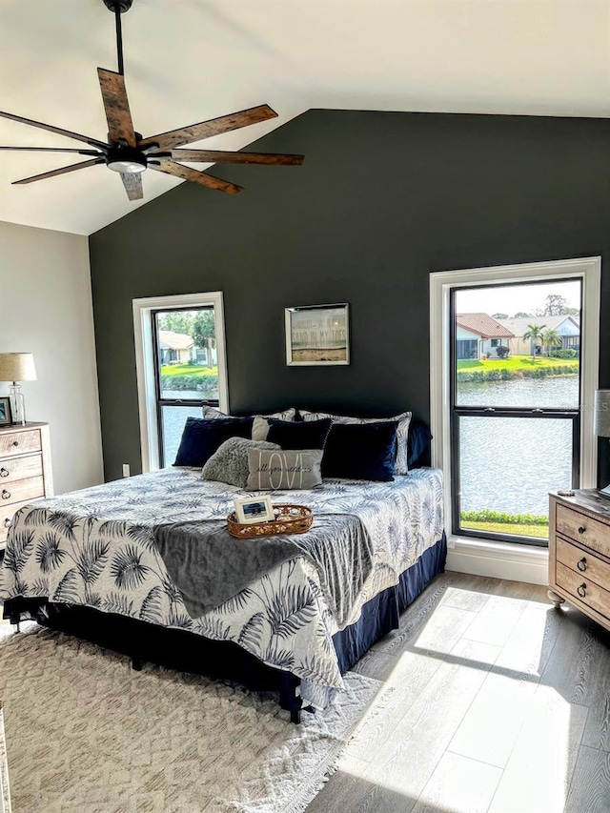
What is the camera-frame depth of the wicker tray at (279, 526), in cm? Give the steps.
Edge pixels: (226, 525), (313, 517)
Physical size across the view ~ 38.7 cm
Size in the image = sqrt((313 - 226)**2 + (525 - 517)**2) = 87 px
Focal length ~ 580 px
Distance from the camera = focal length * physical size / size in the image = 580 * 38.7 / 87 = 258.0 cm
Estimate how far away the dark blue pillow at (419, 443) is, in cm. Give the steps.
Edge pixels: (420, 419), (418, 468)
Physical size across the view ~ 33.6 cm
Size in the image = sqrt((420 - 418)**2 + (468 - 419)**2) = 49 px
Distance from the camera = focal length * physical size / size in the image = 580 * 33.6 / 49 = 397.7 cm
